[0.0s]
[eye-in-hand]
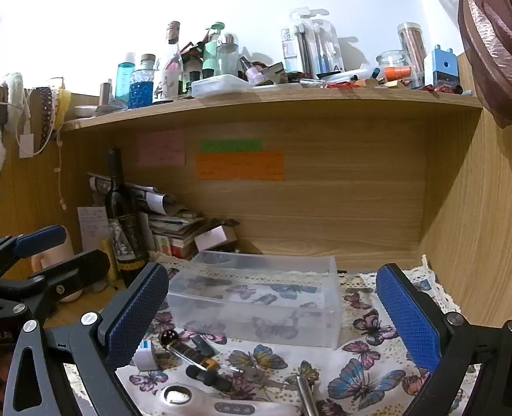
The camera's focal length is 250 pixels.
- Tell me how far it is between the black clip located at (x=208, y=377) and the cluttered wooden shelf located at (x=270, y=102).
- 0.353 m
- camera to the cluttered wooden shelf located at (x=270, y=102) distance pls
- 0.296 m
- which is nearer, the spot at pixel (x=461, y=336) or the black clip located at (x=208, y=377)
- the spot at pixel (x=461, y=336)
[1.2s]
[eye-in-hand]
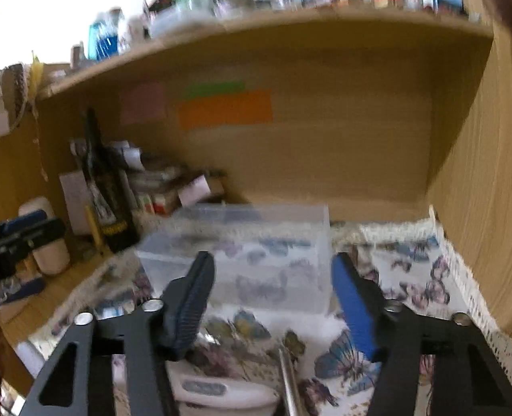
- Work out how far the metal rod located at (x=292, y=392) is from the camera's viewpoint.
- 0.179 m
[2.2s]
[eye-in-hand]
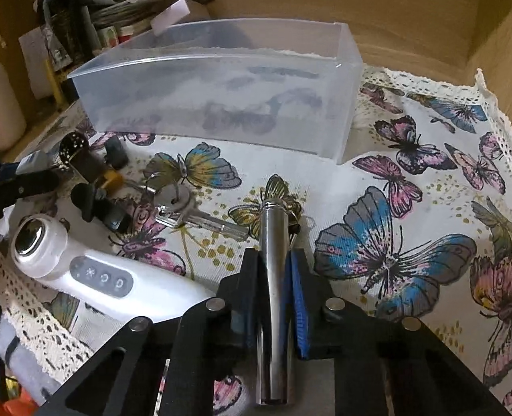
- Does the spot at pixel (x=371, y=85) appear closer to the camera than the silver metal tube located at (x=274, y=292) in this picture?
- nope
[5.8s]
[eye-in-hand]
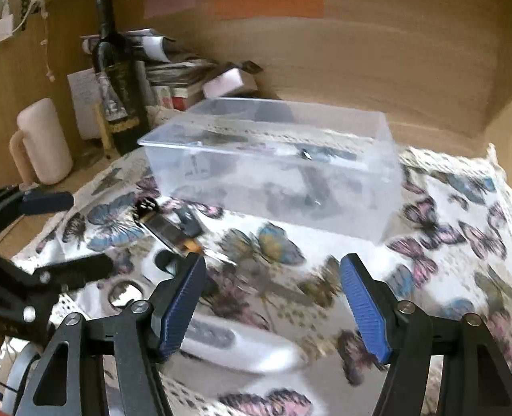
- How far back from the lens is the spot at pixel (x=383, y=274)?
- 0.186 m
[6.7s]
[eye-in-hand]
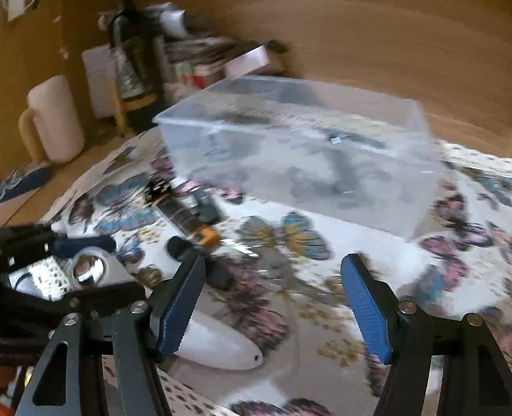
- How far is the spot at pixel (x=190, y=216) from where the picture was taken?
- 0.211 m
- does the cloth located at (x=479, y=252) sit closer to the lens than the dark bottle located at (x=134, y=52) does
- yep
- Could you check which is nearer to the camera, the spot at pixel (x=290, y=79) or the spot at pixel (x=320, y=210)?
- the spot at pixel (x=320, y=210)
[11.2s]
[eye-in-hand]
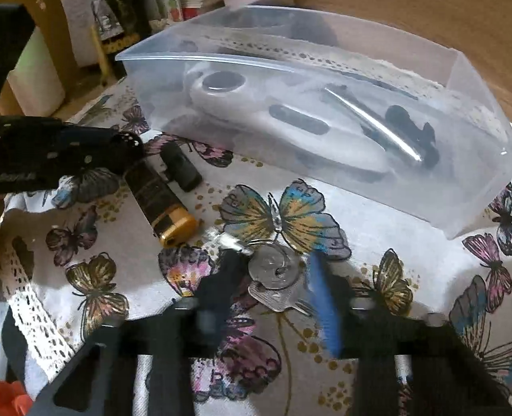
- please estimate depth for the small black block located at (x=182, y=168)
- 0.160 m
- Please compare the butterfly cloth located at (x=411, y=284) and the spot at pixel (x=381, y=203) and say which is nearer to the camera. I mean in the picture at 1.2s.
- the butterfly cloth located at (x=411, y=284)
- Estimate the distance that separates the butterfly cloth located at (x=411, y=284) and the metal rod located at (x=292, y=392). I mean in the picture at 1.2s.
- 0.222 m
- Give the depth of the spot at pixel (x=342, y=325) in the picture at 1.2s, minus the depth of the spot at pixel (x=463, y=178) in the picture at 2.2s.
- 0.102 m
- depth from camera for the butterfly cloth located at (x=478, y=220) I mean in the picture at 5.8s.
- 0.211 m
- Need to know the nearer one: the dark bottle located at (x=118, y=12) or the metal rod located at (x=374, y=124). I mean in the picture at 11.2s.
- the metal rod
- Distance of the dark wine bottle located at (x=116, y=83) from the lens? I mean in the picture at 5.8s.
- 0.307 m
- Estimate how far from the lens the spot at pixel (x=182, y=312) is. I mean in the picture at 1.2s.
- 0.074 m
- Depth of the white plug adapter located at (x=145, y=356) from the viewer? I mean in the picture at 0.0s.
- 0.255 m
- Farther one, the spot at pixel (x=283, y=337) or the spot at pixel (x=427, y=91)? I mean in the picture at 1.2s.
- the spot at pixel (x=427, y=91)
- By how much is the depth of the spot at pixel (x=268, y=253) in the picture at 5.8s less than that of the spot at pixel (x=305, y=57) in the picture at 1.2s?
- 0.166 m
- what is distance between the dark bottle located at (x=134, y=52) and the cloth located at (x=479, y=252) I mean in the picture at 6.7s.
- 0.493 m
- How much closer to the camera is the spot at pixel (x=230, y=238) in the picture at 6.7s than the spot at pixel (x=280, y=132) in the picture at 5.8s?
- 0.175 m
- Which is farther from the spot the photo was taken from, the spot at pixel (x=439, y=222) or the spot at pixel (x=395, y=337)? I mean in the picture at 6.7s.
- the spot at pixel (x=439, y=222)
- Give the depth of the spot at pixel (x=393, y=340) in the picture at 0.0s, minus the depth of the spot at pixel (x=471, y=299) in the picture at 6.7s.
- 0.154 m
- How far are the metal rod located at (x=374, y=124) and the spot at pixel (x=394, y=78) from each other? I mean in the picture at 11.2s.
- 0.191 m
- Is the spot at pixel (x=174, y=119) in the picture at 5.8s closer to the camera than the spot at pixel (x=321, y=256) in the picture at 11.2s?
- nope
